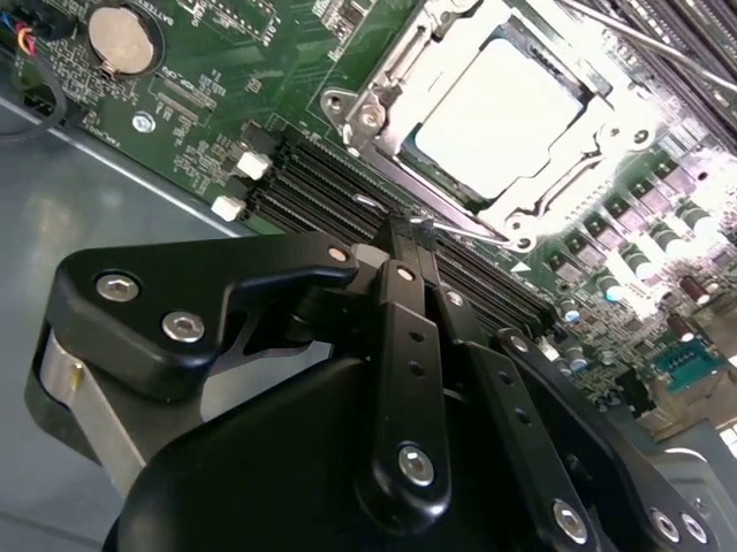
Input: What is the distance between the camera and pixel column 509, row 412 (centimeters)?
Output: Roughly 8.2 cm
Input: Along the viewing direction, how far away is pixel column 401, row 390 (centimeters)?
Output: Roughly 7.5 cm
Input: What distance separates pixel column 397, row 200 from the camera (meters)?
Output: Roughly 0.178 m
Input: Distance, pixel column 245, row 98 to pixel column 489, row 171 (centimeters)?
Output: Roughly 9.0 cm
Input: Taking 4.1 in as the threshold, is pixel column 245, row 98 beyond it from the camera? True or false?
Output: True
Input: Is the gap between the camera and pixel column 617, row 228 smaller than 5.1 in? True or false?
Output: False
